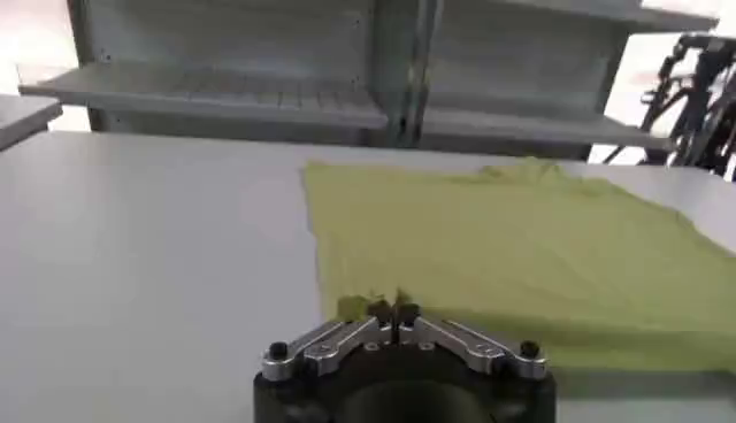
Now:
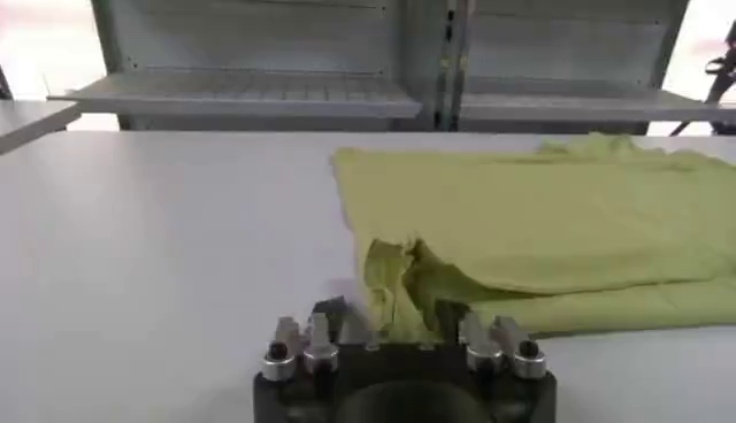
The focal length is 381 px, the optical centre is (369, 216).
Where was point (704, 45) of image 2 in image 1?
[640, 77]
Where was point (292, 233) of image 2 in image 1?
[266, 236]
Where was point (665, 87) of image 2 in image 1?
[606, 113]
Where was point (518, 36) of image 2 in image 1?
[480, 56]
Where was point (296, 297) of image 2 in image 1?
[269, 287]
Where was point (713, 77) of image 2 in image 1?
[647, 107]
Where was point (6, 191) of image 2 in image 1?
[8, 188]
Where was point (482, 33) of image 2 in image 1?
[448, 52]
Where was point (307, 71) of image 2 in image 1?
[281, 76]
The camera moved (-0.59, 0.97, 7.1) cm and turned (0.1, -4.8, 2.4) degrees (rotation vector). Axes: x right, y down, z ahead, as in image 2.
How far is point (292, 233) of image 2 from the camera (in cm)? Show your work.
Match in image 1: (266, 236)
Lens distortion: small
Without the rotation = (266, 236) rotated by (-0.1, 4.8, -2.4) degrees = (300, 240)
Shift in x = 300 − 292 = 8 px, too small to triangulate
Depth ≈ 30.2 cm
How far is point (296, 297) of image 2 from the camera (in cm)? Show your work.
Match in image 1: (269, 287)
Lens distortion: small
Without the rotation = (269, 287) rotated by (-0.1, 4.8, -2.4) degrees = (305, 290)
Shift in x = 305 − 296 = 9 px, too small to triangulate
Depth ≈ 23.8 cm
